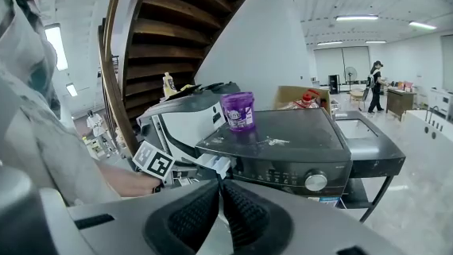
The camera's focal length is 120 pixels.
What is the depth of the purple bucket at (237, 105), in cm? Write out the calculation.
Real size ~ 14.4 cm
Edge pixels: (224, 112), (253, 111)
Size in pixels = sqrt((253 - 224)**2 + (112 - 111)**2) = 29 px
Depth = focal length * real size / size in pixels = 120 * 14.4 / 29 = 59.6 cm
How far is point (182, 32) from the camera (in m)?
1.295
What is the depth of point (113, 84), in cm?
122.7
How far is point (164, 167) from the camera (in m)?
0.279
